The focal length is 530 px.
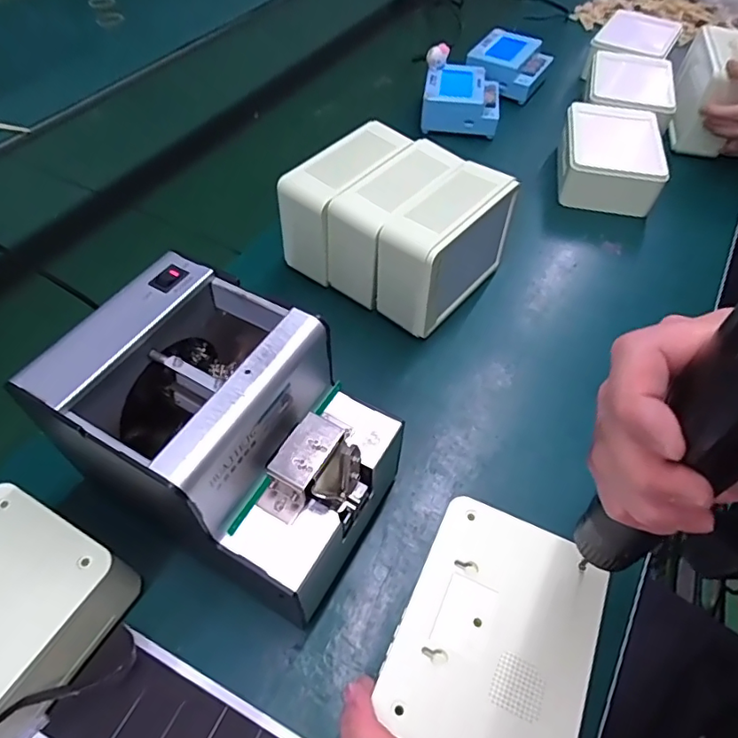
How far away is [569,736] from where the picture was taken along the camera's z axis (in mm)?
271

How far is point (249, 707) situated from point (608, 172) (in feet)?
1.92

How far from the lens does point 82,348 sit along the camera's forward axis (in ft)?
0.97

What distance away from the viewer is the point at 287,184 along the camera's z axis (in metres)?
0.47

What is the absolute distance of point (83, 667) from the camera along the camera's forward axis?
311 mm

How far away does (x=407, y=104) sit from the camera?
0.83 meters

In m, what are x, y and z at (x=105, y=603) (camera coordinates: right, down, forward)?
(-0.165, 0.147, 0.333)

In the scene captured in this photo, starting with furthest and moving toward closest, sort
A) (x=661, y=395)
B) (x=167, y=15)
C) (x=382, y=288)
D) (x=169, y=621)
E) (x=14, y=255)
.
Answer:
(x=167, y=15) > (x=14, y=255) > (x=382, y=288) > (x=169, y=621) > (x=661, y=395)

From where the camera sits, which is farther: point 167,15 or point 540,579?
point 167,15

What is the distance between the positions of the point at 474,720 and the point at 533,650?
0.05 metres

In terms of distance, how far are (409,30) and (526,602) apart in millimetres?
942

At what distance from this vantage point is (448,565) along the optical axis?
0.32 m

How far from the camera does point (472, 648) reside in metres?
0.29

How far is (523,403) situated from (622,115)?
41.2 cm

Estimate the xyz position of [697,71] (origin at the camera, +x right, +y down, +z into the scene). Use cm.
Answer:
(43.8, -39.7, 71.1)

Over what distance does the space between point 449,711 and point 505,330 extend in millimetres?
325

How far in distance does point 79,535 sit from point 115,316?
0.439ft

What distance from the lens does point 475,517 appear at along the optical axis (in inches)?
13.33

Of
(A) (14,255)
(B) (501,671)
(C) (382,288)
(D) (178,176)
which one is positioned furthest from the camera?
(D) (178,176)

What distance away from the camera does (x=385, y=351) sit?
0.48 m

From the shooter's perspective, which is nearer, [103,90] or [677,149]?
[677,149]

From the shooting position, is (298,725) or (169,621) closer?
(298,725)

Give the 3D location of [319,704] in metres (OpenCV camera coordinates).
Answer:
(-0.030, 0.202, 0.320)
